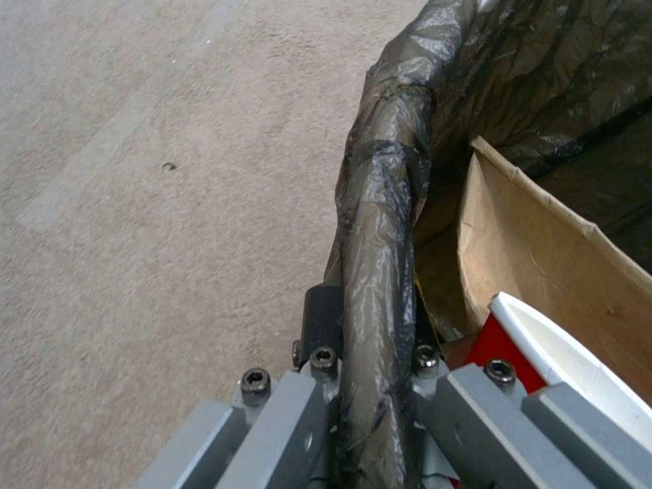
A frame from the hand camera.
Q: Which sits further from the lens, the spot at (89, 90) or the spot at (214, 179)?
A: the spot at (89, 90)
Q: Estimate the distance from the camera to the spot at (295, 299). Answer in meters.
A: roughly 0.369 metres
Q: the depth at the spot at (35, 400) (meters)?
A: roughly 0.318 metres
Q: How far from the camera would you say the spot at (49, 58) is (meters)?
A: roughly 0.531 metres
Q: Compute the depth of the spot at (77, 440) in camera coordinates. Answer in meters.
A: roughly 0.304 metres
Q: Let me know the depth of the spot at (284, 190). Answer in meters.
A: roughly 0.429 metres
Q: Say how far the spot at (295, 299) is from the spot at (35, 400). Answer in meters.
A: roughly 0.243 metres
